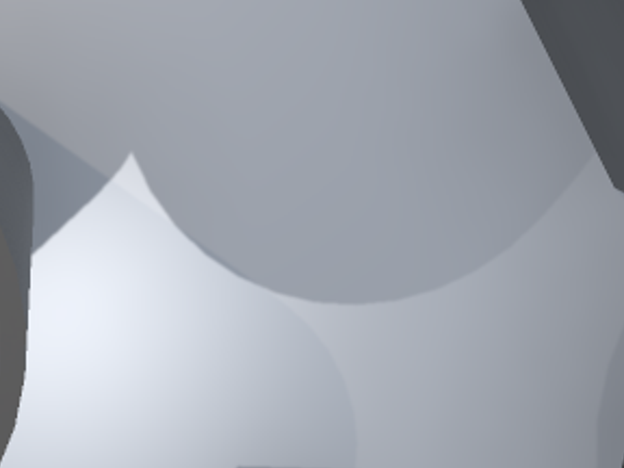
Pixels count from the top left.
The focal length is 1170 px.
Q: the depth at the spot at pixel (235, 94)? Give it in millimetres. A rough figure will do.
A: 215 mm
Q: The spot at pixel (423, 349) is how far from the camera? Give it in millimetres. A rough figure will do.
A: 229 mm
Q: How far is the spot at pixel (31, 430) from the spot at pixel (176, 360)? Give it in millimetres. A rough figure will do.
A: 32 mm
Q: Depth of the spot at pixel (176, 360) from the viewer? Give it in millimetres. A rough figure will do.
A: 225 mm
Q: If you stretched a string from the spot at pixel (347, 239) straight to the spot at pixel (111, 167), how long would it be? Give it in millimetres. A rough figure will do.
A: 46 mm
Q: Is it more than 300 mm from the camera to the spot at pixel (111, 167)? Yes or no?
A: no
Q: Find the distance between the spot at pixel (31, 430) and the camera. Give it in millimetres. A rough figure will do.
A: 225 mm
Q: does the spot at pixel (141, 217) exceed 300 mm in distance from the camera
Yes or no?
A: no
